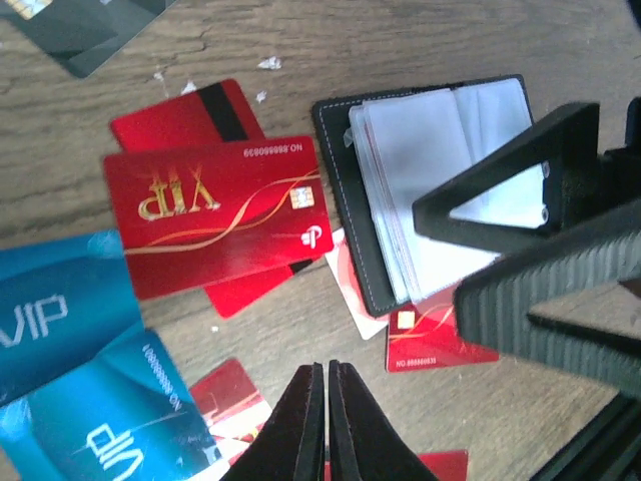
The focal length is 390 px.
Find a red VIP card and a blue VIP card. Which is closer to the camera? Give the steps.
Red VIP card: pixel (210, 214), depth ≈ 15.5 cm
Blue VIP card: pixel (67, 300), depth ≈ 13.2 cm
Comparison: 13.2 < 15.5
Closer to the camera: blue VIP card
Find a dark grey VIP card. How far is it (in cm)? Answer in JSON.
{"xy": [78, 32], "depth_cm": 13.6}
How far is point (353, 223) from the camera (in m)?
0.18
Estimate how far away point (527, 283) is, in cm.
8.4
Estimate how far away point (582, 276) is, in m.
0.08
